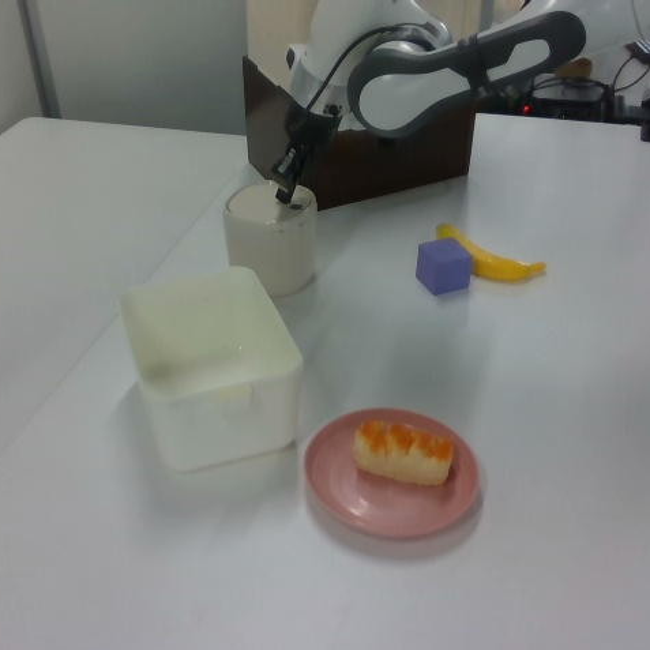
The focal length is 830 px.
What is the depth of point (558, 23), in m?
0.860
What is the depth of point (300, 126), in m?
1.113
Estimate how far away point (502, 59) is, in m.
0.889
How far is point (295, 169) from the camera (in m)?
1.188
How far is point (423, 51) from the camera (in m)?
0.956
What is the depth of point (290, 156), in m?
1.145
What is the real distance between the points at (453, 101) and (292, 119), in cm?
25.3
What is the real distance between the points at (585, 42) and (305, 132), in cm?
36.8
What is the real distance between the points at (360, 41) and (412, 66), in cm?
10.9
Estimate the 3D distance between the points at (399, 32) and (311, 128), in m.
0.177
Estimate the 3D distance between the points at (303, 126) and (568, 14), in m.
0.363
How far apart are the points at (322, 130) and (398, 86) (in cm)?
19.3
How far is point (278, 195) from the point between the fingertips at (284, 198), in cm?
1.9
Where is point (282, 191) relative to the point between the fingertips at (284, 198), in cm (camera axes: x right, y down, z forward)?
-0.3, -0.6, -2.5
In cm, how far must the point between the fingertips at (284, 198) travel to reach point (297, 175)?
6.6
